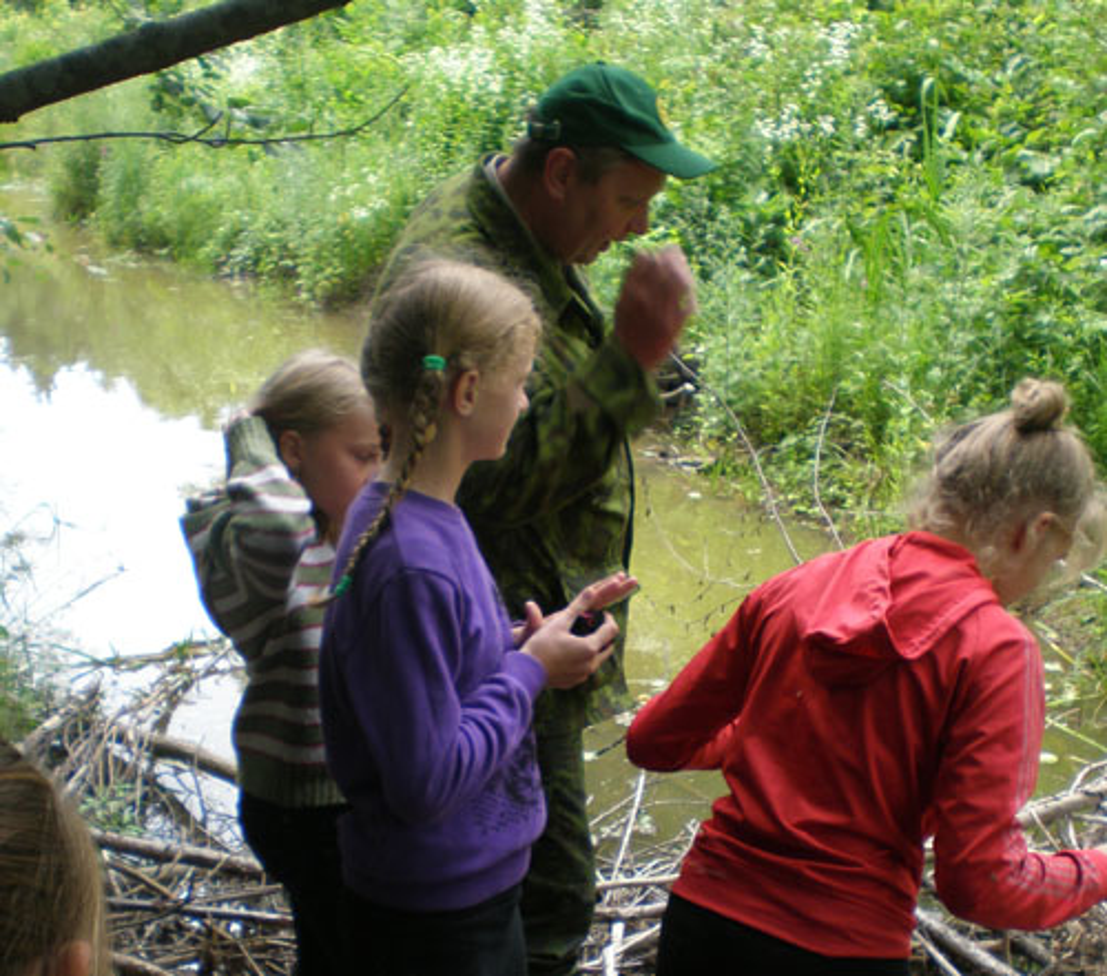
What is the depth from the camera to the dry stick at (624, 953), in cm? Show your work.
Edges: (584, 962), (653, 962)
Physical size across the view ≈ 15.9 cm
Size in the image = 653 - 584 = 69 px
Focal length ≈ 1240 px
Depth = focal length × physical size / size in the image = 1240 × 15.9 / 69 = 285.7 cm
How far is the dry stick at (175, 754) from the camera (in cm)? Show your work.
Edges: (114, 729), (235, 770)
Physical size across the view ≈ 39.5 cm
Size in the image = √((235 - 114)² + (770 - 729)²) = 128 px
Depth = focal length × physical size / size in the image = 1240 × 39.5 / 128 = 382.7 cm
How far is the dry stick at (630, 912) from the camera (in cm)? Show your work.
Edges: (594, 916), (664, 909)
Physical size across the view ≈ 16.8 cm
Size in the image = √((664 - 594)² + (916 - 909)²) = 70 px
Depth = focal length × physical size / size in the image = 1240 × 16.8 / 70 = 297.6 cm
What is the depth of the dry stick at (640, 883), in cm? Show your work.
Edges: (597, 884), (673, 881)
Physical size across the view ≈ 18.8 cm
Size in the image = √((673 - 597)² + (884 - 881)²) = 76 px
Depth = focal length × physical size / size in the image = 1240 × 18.8 / 76 = 306.7 cm
